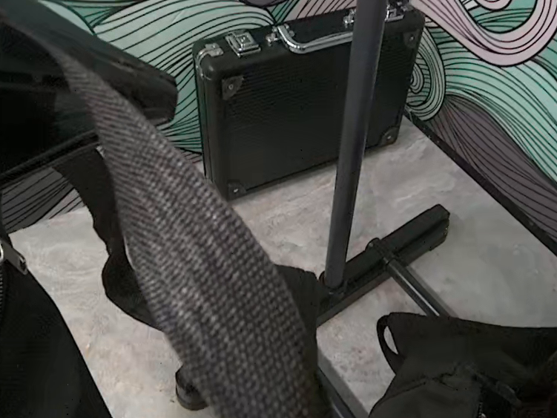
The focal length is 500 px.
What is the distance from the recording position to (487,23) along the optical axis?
2.216ft

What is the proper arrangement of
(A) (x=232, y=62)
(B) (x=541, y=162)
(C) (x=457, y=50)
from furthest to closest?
(C) (x=457, y=50) > (B) (x=541, y=162) > (A) (x=232, y=62)

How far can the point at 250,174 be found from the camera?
67.8 centimetres

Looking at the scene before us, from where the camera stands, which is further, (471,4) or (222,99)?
(471,4)

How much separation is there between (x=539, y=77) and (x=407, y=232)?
259 mm

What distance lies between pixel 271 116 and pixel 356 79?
24.3 cm

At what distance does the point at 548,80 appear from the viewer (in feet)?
2.053

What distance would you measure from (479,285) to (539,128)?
220mm

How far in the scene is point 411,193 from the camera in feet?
2.377

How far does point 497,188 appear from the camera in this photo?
755 mm

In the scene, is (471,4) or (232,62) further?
(471,4)

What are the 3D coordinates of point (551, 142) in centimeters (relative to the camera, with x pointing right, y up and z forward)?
(36.7, 8.4, 65.0)

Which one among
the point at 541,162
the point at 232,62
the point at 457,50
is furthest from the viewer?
the point at 457,50

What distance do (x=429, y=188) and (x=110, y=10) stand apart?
48.7 cm

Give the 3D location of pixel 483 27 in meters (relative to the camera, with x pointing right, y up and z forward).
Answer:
(0.292, 0.241, 0.684)

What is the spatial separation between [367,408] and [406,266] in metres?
0.186

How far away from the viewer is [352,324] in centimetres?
58.7

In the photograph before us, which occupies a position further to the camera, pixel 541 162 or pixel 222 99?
pixel 541 162

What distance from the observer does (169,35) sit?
656 mm

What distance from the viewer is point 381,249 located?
616mm

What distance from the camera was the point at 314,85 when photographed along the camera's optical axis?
2.010ft

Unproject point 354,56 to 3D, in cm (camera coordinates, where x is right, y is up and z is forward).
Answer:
(6.0, 11.0, 37.8)

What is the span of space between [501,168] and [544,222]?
0.312 feet
